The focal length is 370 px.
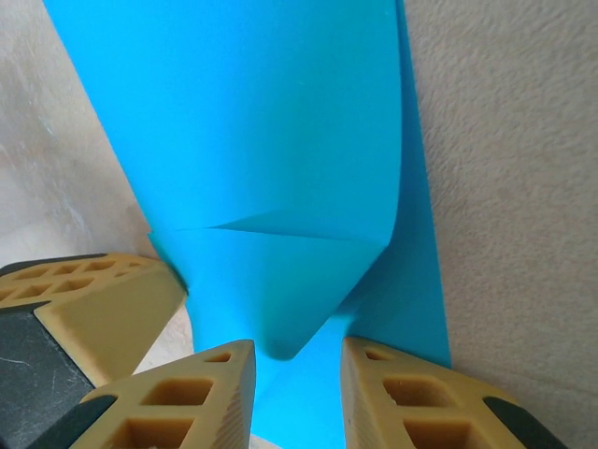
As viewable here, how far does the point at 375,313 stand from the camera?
8.1 cm

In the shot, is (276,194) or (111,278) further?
(111,278)

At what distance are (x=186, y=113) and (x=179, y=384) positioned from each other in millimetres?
61

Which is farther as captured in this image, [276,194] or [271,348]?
[271,348]

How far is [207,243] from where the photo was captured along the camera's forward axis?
108 millimetres

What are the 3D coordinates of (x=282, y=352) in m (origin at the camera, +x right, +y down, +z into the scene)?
(-0.004, 0.039, 0.110)

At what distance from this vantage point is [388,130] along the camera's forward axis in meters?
0.061

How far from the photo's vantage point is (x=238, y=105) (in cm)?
7.8

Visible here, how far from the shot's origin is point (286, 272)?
0.092 m

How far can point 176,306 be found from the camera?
12.7 centimetres

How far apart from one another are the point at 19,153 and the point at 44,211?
0.033m

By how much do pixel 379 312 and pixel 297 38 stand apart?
57mm

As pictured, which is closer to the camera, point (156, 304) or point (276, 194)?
point (276, 194)

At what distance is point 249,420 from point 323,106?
7.1cm

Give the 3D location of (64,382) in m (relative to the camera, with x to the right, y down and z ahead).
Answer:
(-0.066, 0.046, 0.104)

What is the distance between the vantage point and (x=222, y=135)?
0.085 m

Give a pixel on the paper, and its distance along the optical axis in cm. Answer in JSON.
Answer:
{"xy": [270, 139], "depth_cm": 7.7}

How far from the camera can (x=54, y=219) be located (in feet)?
0.629
